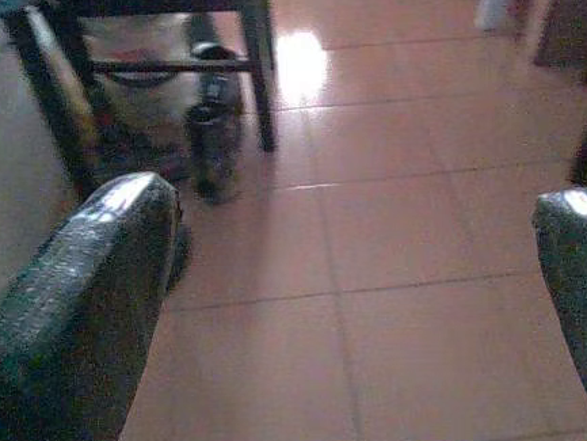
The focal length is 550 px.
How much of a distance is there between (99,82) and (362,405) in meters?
0.77

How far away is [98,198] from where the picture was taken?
0.08 meters

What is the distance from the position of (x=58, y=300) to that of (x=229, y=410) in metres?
0.84

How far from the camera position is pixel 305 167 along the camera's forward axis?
1167mm

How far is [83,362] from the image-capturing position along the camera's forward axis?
2.64 inches

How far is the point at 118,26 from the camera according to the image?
104.0 centimetres

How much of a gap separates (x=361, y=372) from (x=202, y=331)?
0.27 meters

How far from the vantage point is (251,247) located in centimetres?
103.5

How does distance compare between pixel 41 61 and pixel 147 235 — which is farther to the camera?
pixel 41 61

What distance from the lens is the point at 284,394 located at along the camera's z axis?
865 mm

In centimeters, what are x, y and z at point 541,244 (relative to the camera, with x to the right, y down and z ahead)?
(4.5, 0.4, 9.9)

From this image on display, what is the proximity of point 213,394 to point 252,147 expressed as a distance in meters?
0.56

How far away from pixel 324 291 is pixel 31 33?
0.60 m

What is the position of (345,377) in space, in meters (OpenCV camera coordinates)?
(0.080, 0.241, 0.870)

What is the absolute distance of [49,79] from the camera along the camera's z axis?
0.78m

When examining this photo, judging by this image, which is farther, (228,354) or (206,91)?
(206,91)

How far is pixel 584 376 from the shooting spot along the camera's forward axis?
8.6cm

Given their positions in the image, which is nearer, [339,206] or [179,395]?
[179,395]

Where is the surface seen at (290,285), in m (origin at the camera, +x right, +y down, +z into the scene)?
(-0.004, 0.112, 0.974)

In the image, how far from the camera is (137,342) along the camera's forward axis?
8.3 cm

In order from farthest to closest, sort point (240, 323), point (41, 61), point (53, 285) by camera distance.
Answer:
1. point (240, 323)
2. point (41, 61)
3. point (53, 285)

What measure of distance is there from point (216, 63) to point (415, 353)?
25.34 inches

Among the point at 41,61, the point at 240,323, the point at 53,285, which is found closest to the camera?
the point at 53,285
